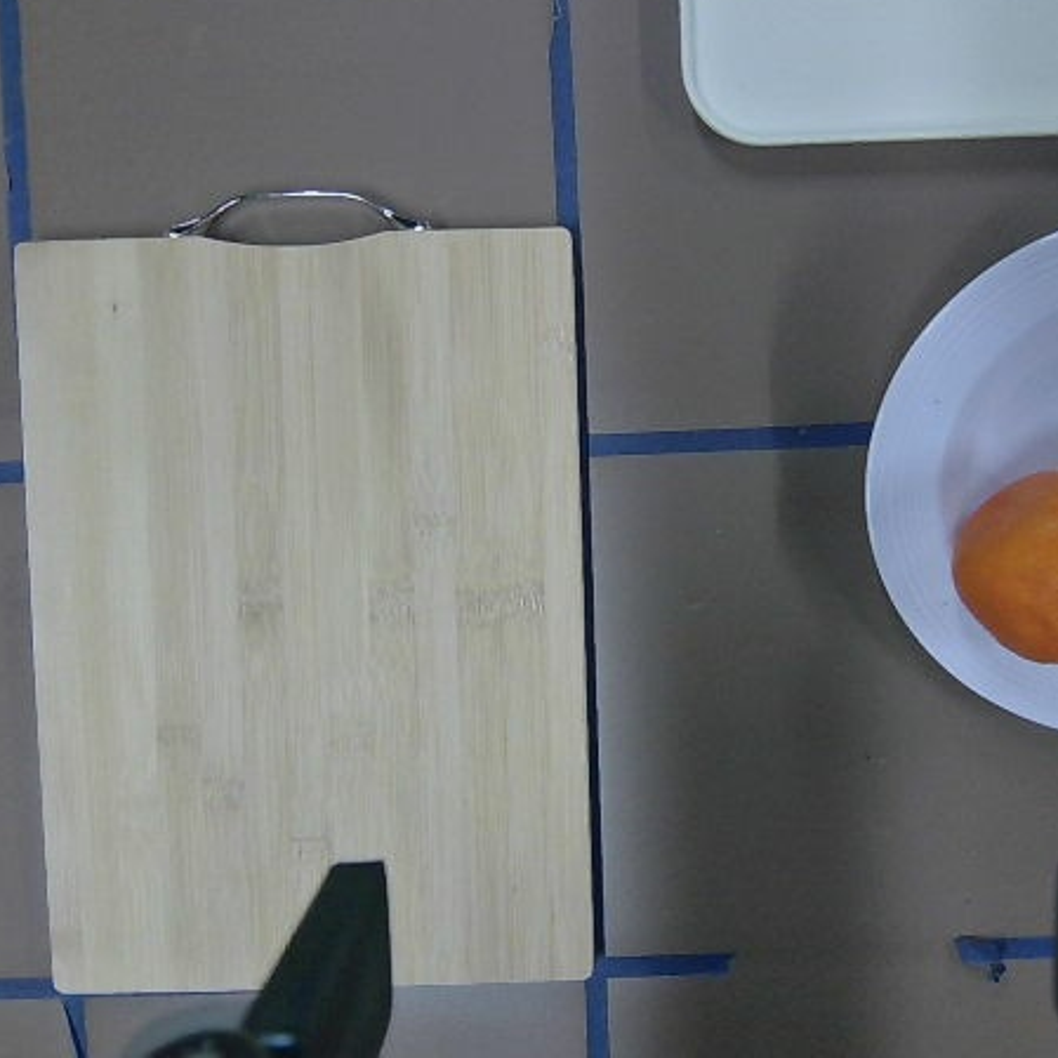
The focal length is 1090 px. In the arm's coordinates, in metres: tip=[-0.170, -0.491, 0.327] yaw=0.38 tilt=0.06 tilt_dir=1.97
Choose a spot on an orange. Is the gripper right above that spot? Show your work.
Orange: pixel (1054, 569)
Going straight down, the gripper lands at: (658, 590)
Offset right in the image ~ 0.159 m
Offset up in the image ~ 0.014 m
Image right, in the arm's axes = (cos(yaw), sin(yaw)) = (cos(0.38), sin(0.38)) = (0.929, 0.371)
Image up, in the arm's axes = (-sin(yaw), cos(yaw)) = (-0.371, 0.929)
Move = offset right * image right + offset up * image up = 0.159 * (0.929, 0.371) + 0.014 * (-0.371, 0.929) = (0.143, 0.072) m
New position = tip + move = (-0.170, -0.491) + (0.143, 0.072) = (-0.027, -0.419) m
Length of the move = sqrt(0.143**2 + 0.072**2) = 0.160 m
Lined up (within 0.02 m)? 0.160 >= 0.02, so no
